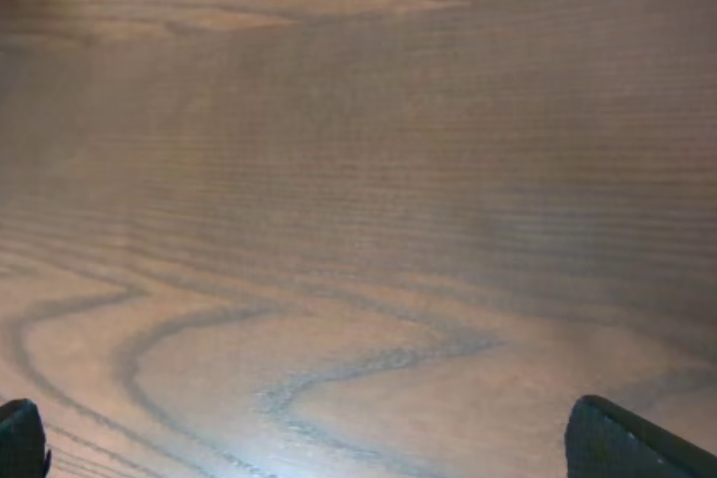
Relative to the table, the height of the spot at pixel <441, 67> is 0.0 cm.
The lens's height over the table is 25.2 cm.
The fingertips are 15.8 cm off the table.
